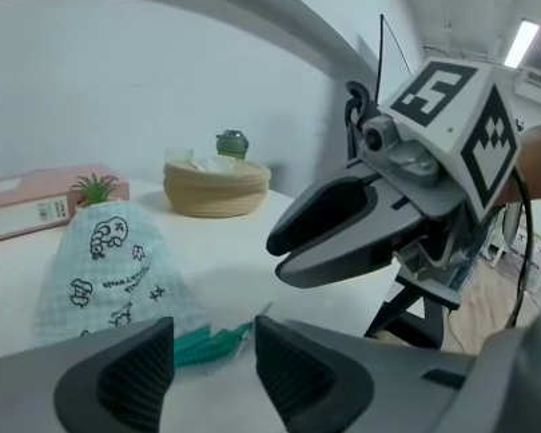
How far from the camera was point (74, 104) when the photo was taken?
0.336 m

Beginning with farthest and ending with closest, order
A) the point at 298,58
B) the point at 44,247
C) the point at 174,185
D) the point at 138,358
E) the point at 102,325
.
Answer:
the point at 298,58 → the point at 174,185 → the point at 44,247 → the point at 102,325 → the point at 138,358

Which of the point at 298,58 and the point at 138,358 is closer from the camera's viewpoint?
the point at 138,358

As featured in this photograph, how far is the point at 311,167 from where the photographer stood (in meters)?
1.321

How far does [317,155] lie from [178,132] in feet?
3.082

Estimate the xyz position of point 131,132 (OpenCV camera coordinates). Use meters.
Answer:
(-0.410, -0.266, 0.492)

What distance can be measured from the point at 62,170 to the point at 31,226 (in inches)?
8.35

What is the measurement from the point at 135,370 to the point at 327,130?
1.464m

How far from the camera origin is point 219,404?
9.9 cm

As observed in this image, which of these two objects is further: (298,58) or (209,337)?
(298,58)

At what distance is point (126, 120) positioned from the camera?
466 millimetres

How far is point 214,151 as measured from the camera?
2.458 ft

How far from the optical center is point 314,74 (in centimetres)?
101.9

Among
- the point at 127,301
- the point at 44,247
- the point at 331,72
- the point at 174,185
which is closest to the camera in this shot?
the point at 127,301

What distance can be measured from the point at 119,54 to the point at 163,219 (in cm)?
53.3

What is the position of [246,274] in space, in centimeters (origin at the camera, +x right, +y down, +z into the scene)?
(-2.7, 7.0, 23.5)

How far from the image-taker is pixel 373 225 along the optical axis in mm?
124

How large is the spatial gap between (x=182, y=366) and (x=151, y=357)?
0.072 meters

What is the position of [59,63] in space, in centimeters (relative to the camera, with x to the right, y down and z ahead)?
(-51.3, -42.4, 26.0)

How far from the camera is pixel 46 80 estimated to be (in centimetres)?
25.1

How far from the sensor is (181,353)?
109mm

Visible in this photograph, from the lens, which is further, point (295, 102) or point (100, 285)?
point (295, 102)

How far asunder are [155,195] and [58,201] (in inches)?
8.79
